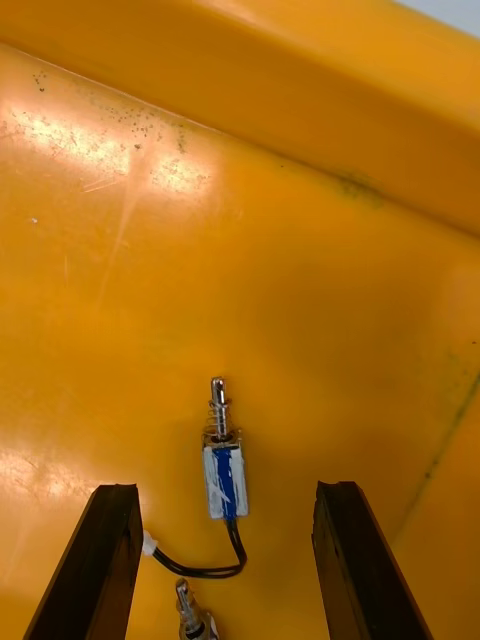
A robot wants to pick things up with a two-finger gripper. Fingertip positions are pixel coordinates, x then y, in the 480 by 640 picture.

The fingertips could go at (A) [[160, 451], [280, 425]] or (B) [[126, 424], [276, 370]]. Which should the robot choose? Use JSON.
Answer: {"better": "A", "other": "slips"}

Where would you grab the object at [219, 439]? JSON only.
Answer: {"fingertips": [[175, 454], [268, 443]]}

